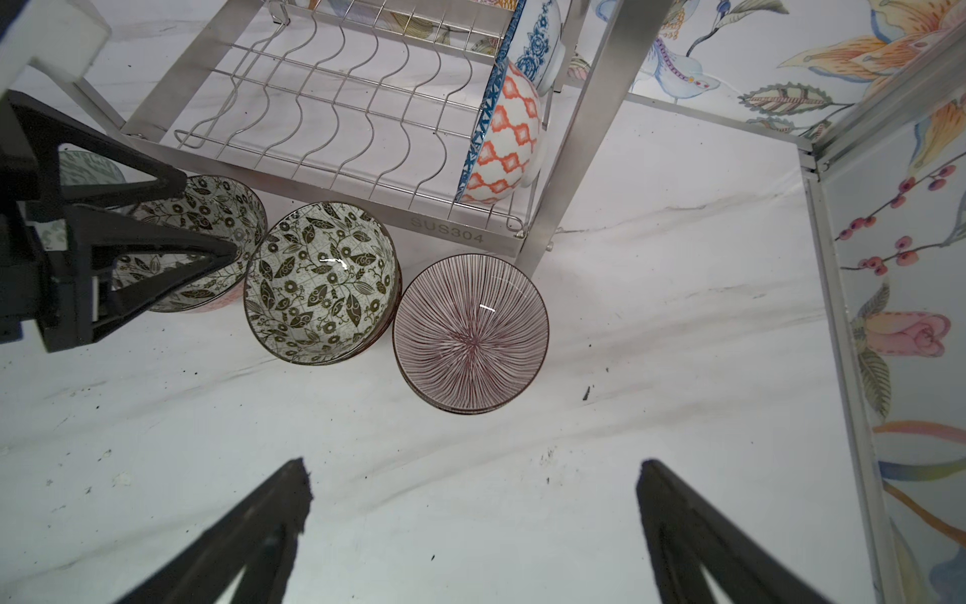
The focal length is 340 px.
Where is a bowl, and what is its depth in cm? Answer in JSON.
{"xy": [471, 325], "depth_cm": 28.9}
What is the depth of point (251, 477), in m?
0.264
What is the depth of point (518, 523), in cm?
26.4
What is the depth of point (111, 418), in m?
0.272
